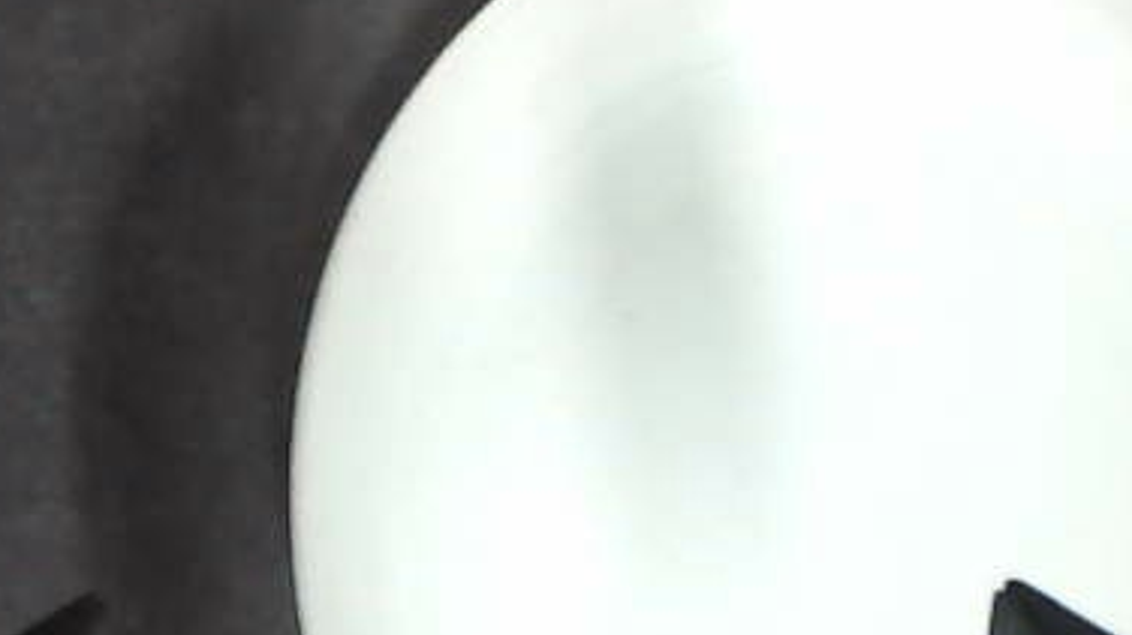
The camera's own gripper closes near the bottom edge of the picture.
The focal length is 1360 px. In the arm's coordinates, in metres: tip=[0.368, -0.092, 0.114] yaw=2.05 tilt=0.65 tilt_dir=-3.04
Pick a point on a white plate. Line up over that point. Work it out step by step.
White plate: at (859, 245)
Where the gripper would land: (420, 630)
Offset right in the picture ≈ 0.077 m
Offset up in the picture ≈ 0.065 m
Picture right, in the arm's axes = (cos(yaw), sin(yaw)) = (cos(2.05), sin(2.05)) = (-0.461, 0.887)
Picture up, in the arm's axes = (-sin(yaw), cos(yaw)) = (-0.887, -0.461)
Move = offset right * picture right + offset up * picture up = 0.077 * (-0.461, 0.887) + 0.065 * (-0.887, -0.461) = (-0.093, 0.038) m
Target = tip + move = (0.368, -0.092) + (-0.093, 0.038) = (0.275, -0.054) m
Distance to move = sqrt((-0.093)^2 + 0.038^2) = 0.100 m
Lined up before moving (within 0.02 m)? 0.100 >= 0.02, so no
